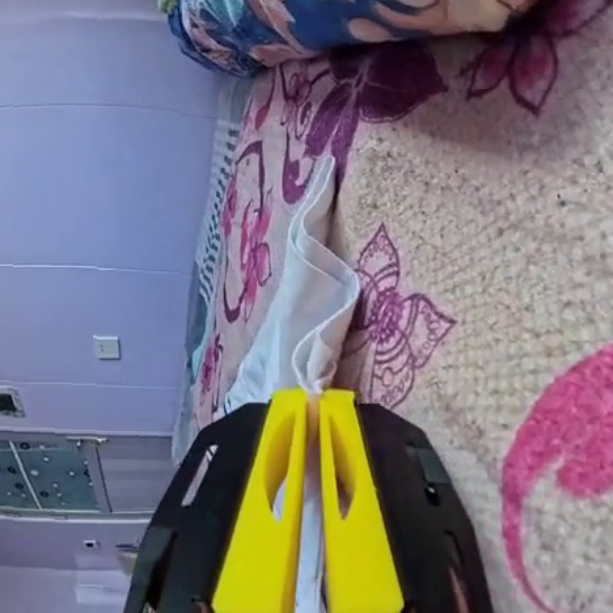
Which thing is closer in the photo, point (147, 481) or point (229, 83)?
point (229, 83)

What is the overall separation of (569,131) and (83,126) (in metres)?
1.448

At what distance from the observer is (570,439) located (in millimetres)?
83

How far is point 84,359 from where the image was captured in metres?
1.519

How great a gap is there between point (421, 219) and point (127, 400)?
186.3 centimetres

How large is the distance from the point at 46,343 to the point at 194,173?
983mm

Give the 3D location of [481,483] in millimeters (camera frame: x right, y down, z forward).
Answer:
(62, 58, 109)

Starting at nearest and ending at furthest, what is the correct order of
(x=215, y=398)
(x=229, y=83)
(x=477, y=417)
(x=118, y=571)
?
(x=477, y=417) → (x=215, y=398) → (x=229, y=83) → (x=118, y=571)

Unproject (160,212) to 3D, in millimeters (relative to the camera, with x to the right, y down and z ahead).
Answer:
(-539, -369, 1334)

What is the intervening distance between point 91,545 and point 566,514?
3286mm

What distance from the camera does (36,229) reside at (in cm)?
120.8

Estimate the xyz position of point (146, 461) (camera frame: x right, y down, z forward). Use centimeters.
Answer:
(-97.1, 88.3, 194.1)

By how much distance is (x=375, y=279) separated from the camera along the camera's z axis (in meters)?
0.198

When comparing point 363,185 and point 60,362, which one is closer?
point 363,185

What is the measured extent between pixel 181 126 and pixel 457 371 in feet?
4.466

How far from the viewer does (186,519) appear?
0.220 ft

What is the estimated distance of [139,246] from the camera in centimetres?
136.8

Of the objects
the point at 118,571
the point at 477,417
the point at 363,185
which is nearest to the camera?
the point at 477,417

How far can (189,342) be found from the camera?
1326mm

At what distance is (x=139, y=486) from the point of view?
2.038 metres

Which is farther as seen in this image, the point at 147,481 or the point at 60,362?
the point at 147,481

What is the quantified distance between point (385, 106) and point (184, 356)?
5.226 feet

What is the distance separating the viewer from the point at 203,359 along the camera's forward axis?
0.901 metres
